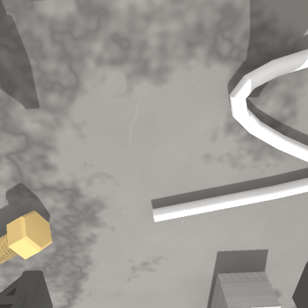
- Would you say the spot at pixel (55, 15) is behind the spot at pixel (42, 214), depth-wise, from the camera's view?
- No
- Quick one: depth of the spot at pixel (74, 201), in centimetres? Answer in a sentence.
- The spot at pixel (74, 201) sits 14.4 cm from the camera.
- As seen in the photo, which lies farther from the camera: the spot at pixel (192, 170) or the spot at pixel (285, 255)? Answer in a sentence.
- Measured from the camera, the farther of the spot at pixel (192, 170) and the spot at pixel (285, 255) is the spot at pixel (285, 255).
- Range to the bolt at (18, 239), in centimetres? Answer in a sentence.
- The distance between the lens and the bolt at (18, 239) is 13.0 cm.
- Guess how far the spot at pixel (182, 211) is from the lens. [centimetres] Answer in a sentence.
- From the lens, the spot at pixel (182, 211) is about 14.4 cm away.
- From the camera, how far is the spot at pixel (278, 268), in centimetres? Answer in a sentence.
- The spot at pixel (278, 268) appears at a camera distance of 18.2 cm.
- What's the straight distance from the spot at pixel (182, 211) over to the spot at pixel (42, 214), in centimetres? Answer in a sentence.
- A straight line from the spot at pixel (182, 211) to the spot at pixel (42, 214) would be 7.1 cm long.
- Determine the distance from the bolt at (18, 239) to the spot at pixel (74, 201). [centimetres] Answer in a sentence.
- The spot at pixel (74, 201) lies at a distance from the bolt at (18, 239) of about 3.0 cm.
